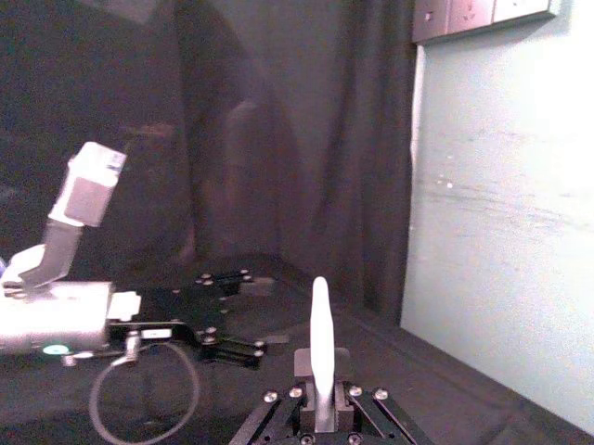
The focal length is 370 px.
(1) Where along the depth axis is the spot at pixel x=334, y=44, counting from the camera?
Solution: 78.9 cm
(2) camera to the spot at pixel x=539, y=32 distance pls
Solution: 62.1 cm
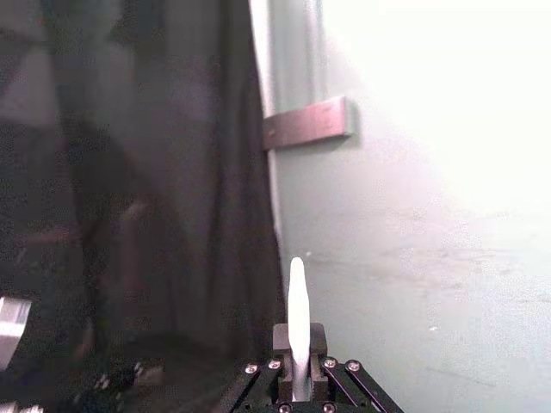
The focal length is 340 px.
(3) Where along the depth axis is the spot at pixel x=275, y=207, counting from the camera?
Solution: 100.0 cm
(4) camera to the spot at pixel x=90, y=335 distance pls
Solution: 80.1 cm
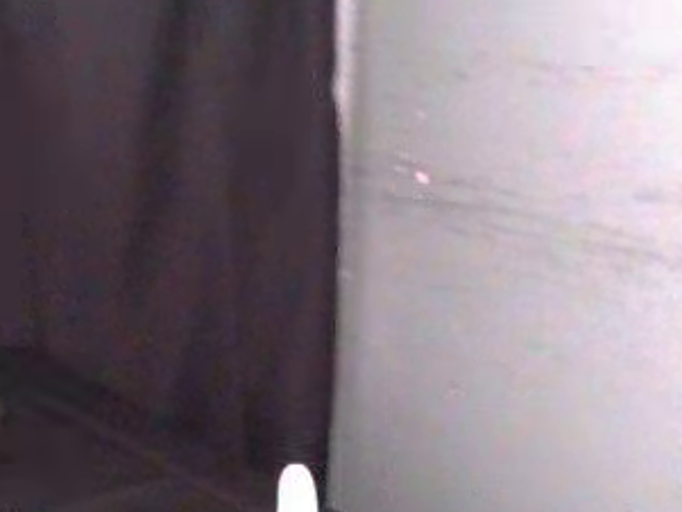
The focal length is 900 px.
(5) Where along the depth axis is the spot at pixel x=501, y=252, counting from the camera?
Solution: 84.6 cm
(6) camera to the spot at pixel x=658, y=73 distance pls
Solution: 73.6 cm
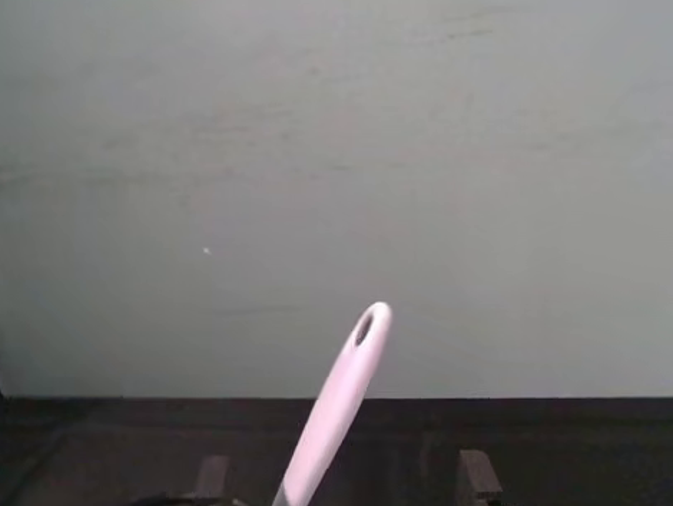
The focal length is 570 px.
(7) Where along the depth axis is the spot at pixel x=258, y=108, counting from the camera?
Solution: 70.1 cm
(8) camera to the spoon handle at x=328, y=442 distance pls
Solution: 17.6 cm
